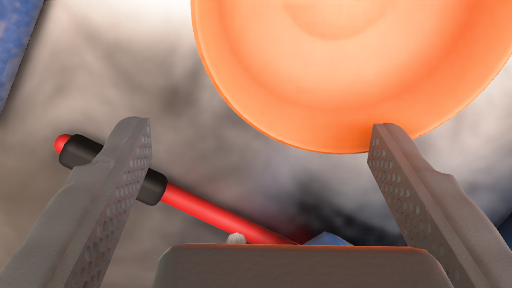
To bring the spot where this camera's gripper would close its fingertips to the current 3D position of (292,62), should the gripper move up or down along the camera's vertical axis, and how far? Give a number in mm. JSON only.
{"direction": "up", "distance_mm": 32}

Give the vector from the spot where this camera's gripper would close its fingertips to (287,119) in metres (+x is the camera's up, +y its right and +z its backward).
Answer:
(0.008, 0.010, -0.005)

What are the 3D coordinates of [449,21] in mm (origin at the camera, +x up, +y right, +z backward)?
(47, 74, -174)

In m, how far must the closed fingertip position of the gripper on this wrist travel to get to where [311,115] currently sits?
0.025

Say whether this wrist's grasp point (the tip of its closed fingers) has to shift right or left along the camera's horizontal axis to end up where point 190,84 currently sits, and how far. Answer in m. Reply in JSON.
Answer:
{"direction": "left", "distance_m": 0.031}

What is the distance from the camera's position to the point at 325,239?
7.55 inches

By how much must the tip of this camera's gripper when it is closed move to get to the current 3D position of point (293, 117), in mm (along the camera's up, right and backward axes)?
(9, 13, -7)

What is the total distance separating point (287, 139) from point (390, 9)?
0.226 ft

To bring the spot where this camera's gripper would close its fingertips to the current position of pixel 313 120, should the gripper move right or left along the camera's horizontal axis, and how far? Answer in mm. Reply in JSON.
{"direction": "right", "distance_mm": 21}

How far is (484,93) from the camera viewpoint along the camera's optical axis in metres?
0.207

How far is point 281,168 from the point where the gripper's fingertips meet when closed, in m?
0.056

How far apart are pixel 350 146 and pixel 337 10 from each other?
0.181ft

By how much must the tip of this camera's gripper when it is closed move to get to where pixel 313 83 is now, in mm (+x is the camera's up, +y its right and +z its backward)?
(24, 22, -20)

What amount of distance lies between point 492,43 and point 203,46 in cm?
10.0

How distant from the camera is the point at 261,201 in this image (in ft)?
0.756

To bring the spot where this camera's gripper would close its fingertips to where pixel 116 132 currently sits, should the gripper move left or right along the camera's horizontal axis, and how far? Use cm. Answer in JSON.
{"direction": "left", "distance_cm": 4.8}

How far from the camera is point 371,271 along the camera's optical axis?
4.7cm

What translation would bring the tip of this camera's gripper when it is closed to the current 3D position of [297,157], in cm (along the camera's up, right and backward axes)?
(-0.8, 1.8, -5.1)

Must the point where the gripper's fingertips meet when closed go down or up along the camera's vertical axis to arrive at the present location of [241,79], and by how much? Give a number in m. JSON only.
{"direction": "up", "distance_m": 0.022}

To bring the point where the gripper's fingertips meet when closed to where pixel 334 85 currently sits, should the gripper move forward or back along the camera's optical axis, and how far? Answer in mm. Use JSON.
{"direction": "forward", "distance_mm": 21}
